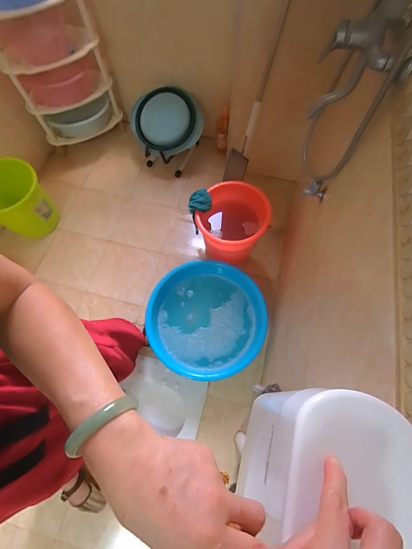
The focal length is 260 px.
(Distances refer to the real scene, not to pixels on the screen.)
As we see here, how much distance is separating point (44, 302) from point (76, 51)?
1498 mm

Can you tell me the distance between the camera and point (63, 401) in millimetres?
227

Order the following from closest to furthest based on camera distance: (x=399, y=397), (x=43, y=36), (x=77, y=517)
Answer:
(x=399, y=397)
(x=77, y=517)
(x=43, y=36)

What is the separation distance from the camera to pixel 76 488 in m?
0.955

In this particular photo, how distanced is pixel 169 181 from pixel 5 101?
0.845 m

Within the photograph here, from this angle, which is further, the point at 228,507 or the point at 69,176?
the point at 69,176

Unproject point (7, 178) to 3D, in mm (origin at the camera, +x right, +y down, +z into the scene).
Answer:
(-910, -438, 1201)

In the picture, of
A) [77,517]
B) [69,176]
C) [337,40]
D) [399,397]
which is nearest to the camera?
[399,397]

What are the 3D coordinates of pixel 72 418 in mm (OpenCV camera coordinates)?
(-111, 120, 218)

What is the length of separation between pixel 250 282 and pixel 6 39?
1.479 m

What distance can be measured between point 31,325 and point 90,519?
1.136 metres

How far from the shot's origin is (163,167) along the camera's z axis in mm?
1586

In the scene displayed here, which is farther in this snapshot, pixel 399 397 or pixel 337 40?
pixel 337 40

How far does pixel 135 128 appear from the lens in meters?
1.486

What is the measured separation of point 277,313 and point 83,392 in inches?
38.80

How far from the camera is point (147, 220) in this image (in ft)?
4.944

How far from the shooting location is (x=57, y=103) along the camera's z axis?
53.99 inches

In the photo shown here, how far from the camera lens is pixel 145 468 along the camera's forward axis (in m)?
0.203

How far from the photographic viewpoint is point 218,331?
3.719 ft

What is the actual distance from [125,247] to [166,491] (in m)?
1.285

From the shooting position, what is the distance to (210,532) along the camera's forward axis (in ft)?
0.604

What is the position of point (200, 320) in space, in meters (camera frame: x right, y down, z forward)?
(-0.026, 0.204, 1.153)

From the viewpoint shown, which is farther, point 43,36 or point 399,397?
point 43,36
